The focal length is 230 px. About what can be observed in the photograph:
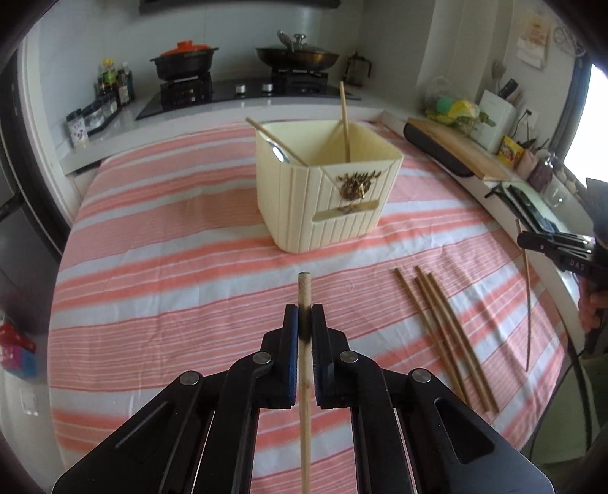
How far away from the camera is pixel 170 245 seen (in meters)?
0.281

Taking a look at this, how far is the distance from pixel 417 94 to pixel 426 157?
0.417 meters

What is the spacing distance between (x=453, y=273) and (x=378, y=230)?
13.9 centimetres

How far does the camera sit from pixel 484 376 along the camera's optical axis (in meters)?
0.200

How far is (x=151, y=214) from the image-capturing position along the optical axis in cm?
31.2

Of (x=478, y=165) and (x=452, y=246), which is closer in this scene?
(x=452, y=246)

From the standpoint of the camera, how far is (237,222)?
31.9 cm

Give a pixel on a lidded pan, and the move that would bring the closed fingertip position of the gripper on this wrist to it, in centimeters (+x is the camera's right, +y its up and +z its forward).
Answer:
(298,55), offset (-1.3, 68.4, 44.7)

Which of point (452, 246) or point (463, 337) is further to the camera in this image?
point (452, 246)

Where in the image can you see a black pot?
[182,63]

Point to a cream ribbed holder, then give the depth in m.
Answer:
(327,198), 0.243 m

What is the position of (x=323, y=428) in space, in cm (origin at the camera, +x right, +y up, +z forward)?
(2.0, -16.3, 17.1)

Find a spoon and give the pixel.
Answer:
(279,152)

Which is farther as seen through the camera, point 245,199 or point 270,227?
point 245,199

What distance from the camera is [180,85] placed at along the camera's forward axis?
1.856 feet

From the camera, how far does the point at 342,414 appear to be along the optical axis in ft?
0.594

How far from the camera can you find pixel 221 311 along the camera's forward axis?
236mm

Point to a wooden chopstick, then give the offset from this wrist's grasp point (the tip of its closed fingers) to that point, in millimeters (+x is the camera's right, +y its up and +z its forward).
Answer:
(304, 289), offset (2, 13, 1)

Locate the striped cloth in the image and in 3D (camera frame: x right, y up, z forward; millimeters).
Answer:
[170, 266], at (-164, -19, 261)

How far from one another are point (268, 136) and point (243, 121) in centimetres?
36.9

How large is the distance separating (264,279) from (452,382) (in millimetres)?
259

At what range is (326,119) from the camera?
628 millimetres

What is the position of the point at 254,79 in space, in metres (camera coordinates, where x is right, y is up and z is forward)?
(-0.206, 0.750, 0.806)
